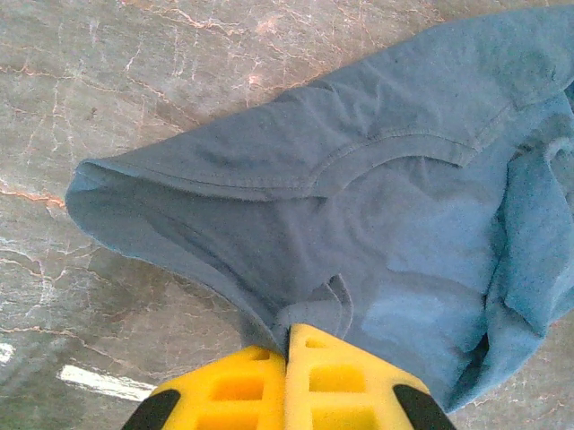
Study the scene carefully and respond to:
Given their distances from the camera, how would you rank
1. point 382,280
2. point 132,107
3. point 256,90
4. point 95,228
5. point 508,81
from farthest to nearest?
point 508,81, point 382,280, point 256,90, point 132,107, point 95,228

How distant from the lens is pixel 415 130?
297mm

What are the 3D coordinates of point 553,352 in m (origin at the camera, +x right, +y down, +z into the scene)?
(0.307, 0.155, 0.395)

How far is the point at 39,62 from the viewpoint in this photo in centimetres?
19.7

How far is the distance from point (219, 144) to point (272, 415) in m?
0.191

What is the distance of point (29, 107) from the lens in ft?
0.636

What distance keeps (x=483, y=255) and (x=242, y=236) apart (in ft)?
0.789

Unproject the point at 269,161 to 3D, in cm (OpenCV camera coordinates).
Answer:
(-0.9, -3.7, 23.8)

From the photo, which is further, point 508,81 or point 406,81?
point 508,81

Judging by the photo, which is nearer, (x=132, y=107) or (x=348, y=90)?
(x=132, y=107)

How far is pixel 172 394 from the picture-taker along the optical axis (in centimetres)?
6.5

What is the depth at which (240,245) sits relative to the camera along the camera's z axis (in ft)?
0.798

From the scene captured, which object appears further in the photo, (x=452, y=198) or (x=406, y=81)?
(x=452, y=198)

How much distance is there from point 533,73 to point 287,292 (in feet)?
1.088

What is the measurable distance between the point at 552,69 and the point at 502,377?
308 millimetres

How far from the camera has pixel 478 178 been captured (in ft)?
1.099

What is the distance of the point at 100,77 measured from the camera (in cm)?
20.9

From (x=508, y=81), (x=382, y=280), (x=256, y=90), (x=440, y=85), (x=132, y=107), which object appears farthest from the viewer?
(x=508, y=81)

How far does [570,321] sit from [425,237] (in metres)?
0.260

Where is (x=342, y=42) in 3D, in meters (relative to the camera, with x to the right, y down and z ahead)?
(0.048, -0.140, 0.284)

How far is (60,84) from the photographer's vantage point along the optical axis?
201 mm

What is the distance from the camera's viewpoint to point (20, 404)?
0.190 meters

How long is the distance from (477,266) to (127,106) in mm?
326
